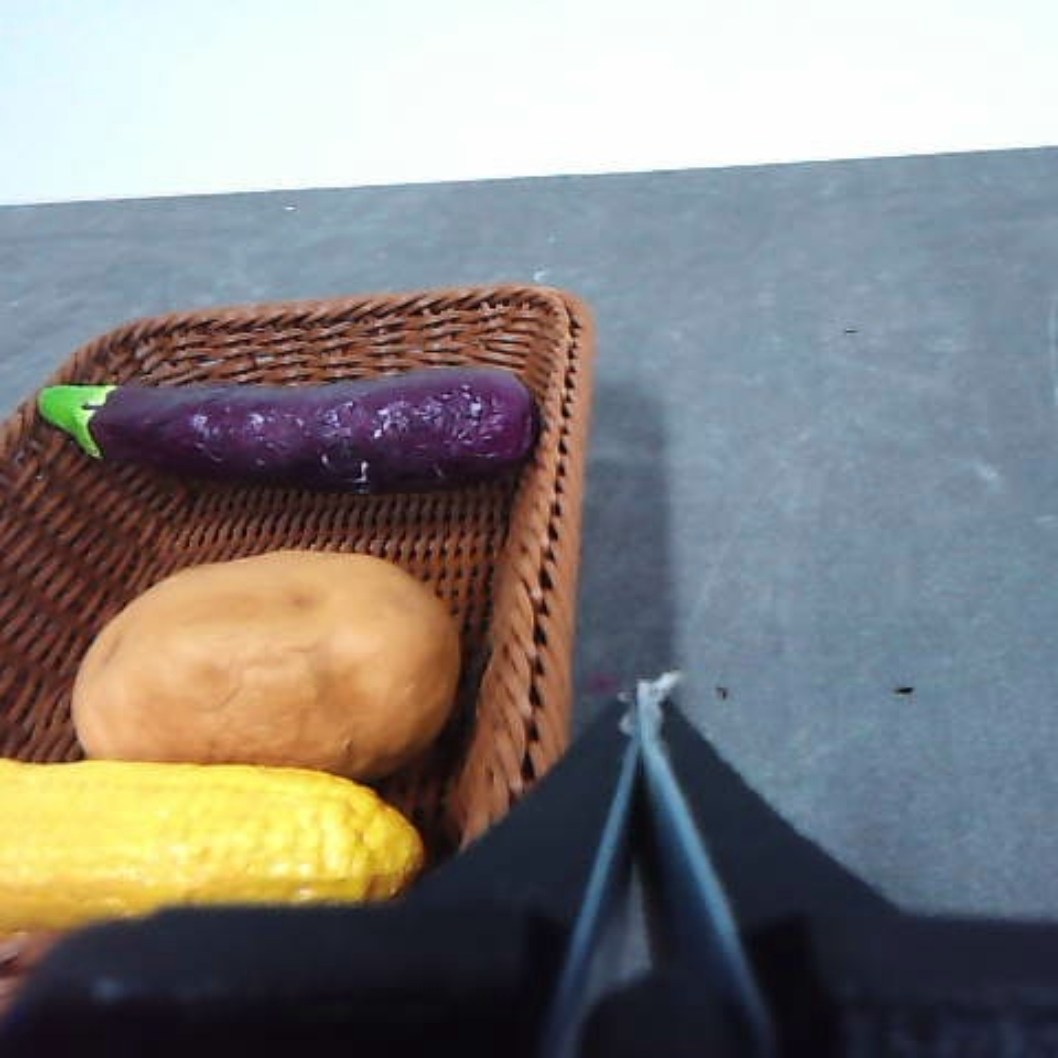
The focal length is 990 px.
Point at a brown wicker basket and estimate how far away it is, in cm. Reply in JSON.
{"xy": [49, 534], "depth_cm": 31.1}
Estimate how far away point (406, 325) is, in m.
0.38
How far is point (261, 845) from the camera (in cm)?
20.1
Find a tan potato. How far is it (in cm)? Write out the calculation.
Location: (305, 660)
Edges: (92, 645), (457, 675)
Span in pixels = sqrt((457 - 92)**2 + (675 - 645)**2) = 366 px
True span ~ 8.5 cm
Distance from the camera = focal length * true span / span in pixels = 990 * 8.5 / 366 = 23.0 cm
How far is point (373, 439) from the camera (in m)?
0.30
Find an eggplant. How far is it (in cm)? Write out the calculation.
Location: (430, 428)
Edges: (82, 446), (536, 424)
Span in pixels = sqrt((536 - 82)**2 + (446 - 424)**2) = 455 px
True span ~ 14.7 cm
Distance from the camera = focal length * true span / span in pixels = 990 * 14.7 / 455 = 32.0 cm
